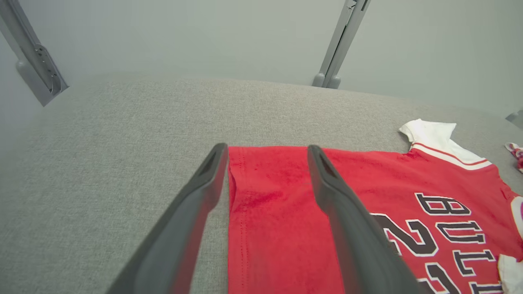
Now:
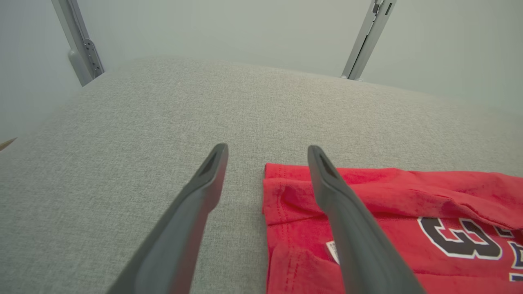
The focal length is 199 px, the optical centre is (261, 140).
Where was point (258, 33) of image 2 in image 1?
[229, 31]
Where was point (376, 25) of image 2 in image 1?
[353, 21]
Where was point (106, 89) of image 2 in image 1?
[50, 130]
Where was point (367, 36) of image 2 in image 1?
[343, 32]
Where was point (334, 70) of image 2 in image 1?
[310, 67]
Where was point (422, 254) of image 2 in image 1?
out of view
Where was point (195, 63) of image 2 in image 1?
[154, 83]
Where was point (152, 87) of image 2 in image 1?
[102, 125]
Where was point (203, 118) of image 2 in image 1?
[159, 166]
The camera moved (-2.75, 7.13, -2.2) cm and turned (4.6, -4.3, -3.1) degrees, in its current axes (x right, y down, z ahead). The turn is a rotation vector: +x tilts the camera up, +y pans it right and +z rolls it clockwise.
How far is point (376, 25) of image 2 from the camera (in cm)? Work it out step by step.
Match in image 1: (353, 21)
Lens distortion: small
With the camera's turn undone = (353, 21) rotated by (-4.6, 4.3, 3.1) degrees = (373, 43)
Parallax in y = 43 - 25 = 18 px
Pixels from centre = 43 - 140 = -97 px
Depth = (focal length · move down - pixels from centre · move ahead) / parallax = (199 · 7.13 - (-97) · (-2.2)) / 18 = (1418.87 - 213.4) / 18 = 1205.47 / 18 = 67.0 cm
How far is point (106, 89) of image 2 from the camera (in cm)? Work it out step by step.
Match in image 1: (50, 130)
Lens distortion: too large to triangulate
Estimated depth ≈ 29.6 cm
